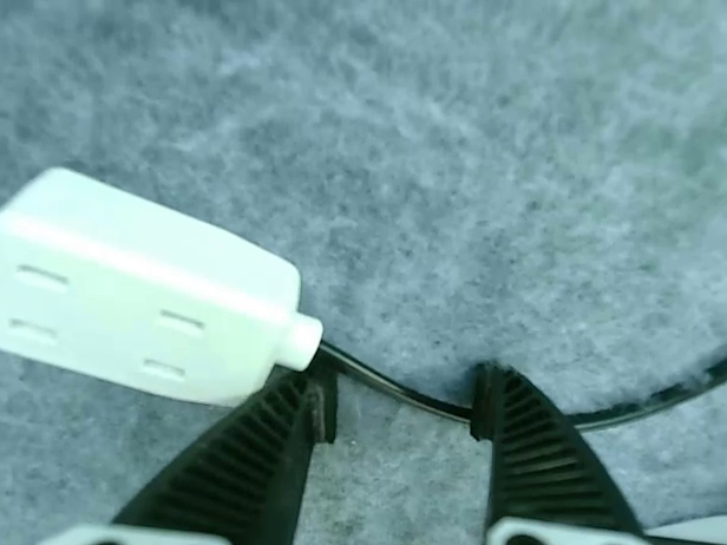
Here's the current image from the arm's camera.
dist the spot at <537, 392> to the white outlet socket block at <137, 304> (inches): 3
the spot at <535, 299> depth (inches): 4
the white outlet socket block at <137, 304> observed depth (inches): 4
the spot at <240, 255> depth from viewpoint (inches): 4
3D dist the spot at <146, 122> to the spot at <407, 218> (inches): 2
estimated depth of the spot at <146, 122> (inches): 4
